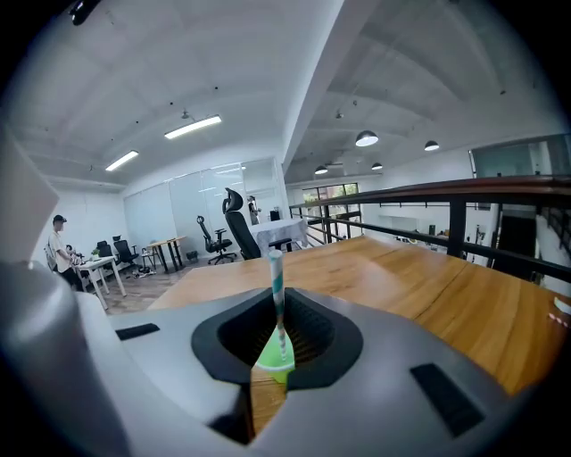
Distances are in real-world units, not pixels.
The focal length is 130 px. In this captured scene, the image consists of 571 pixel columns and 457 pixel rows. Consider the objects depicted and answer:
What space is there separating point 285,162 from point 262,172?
0.76 m

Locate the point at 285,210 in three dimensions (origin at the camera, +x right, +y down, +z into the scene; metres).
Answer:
(0.035, -0.407, 3.552)

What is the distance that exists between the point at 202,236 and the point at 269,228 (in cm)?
275.8

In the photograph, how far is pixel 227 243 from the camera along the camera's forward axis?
290.3 centimetres

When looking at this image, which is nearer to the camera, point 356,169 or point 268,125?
point 268,125

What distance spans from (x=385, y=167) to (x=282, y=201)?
19.062ft

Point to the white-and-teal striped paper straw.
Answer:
[277, 267]

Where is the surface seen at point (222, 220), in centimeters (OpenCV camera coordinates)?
(-166.4, -12.3, 342.9)

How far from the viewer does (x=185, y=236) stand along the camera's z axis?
10.101 ft

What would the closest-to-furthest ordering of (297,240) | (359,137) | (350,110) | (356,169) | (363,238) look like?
(363,238), (297,240), (359,137), (350,110), (356,169)

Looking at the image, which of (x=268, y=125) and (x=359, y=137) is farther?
(x=268, y=125)

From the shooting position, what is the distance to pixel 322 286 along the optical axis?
1.164ft

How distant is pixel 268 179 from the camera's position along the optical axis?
373.5cm

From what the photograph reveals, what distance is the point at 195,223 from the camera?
334.0 centimetres

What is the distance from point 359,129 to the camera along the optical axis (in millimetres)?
3989

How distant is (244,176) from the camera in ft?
11.82

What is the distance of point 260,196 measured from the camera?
422.2 cm

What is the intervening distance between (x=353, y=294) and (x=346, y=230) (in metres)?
8.04
